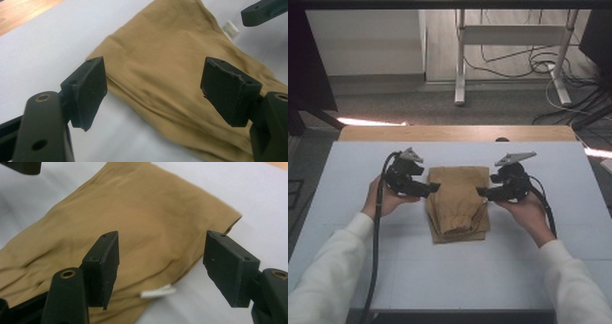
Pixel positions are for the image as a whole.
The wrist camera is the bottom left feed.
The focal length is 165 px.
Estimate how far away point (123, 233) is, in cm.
16.8
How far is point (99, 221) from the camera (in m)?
0.180
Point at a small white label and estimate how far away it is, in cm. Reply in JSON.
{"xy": [157, 291], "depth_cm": 14.4}
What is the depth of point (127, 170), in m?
0.211
